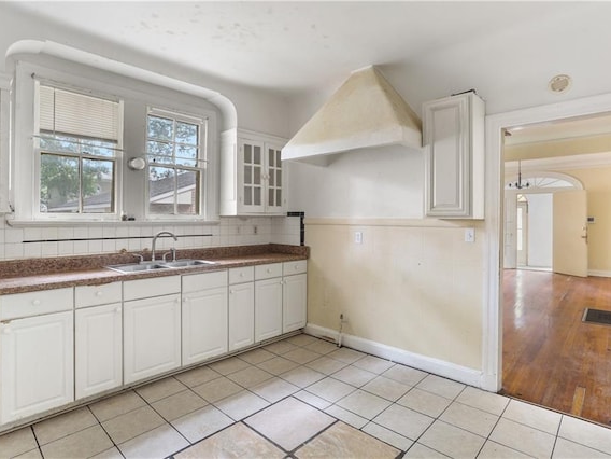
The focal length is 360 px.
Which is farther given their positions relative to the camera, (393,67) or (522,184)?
(522,184)

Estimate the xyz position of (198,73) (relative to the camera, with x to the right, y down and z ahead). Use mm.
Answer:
(-1056, -1532, 3527)

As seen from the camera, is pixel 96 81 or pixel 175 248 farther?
pixel 175 248

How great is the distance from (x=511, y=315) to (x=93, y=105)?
226 inches

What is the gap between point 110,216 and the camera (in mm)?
3259

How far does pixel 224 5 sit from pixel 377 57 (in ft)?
4.67

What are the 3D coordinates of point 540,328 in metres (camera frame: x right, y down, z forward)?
(2.97, 1.24, 4.50)

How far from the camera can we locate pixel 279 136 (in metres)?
4.40

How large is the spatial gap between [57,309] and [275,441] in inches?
66.5

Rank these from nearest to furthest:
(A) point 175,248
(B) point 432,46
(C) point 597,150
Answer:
(B) point 432,46 → (A) point 175,248 → (C) point 597,150

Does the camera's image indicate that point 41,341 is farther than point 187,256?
No

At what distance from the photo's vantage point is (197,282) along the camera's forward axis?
3202mm

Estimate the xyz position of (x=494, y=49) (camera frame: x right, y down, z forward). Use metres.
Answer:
(1.48, -1.42, 2.81)

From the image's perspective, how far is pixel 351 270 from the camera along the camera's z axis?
3.86m

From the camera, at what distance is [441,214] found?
2895mm

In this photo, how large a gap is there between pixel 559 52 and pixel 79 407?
168 inches

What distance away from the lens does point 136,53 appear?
10.1 ft

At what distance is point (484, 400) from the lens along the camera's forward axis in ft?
8.95

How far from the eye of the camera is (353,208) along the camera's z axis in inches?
152

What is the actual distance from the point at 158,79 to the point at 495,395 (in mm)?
4000

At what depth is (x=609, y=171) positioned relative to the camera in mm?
8346

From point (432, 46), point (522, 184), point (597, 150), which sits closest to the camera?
point (432, 46)

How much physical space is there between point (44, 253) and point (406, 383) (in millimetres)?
3160
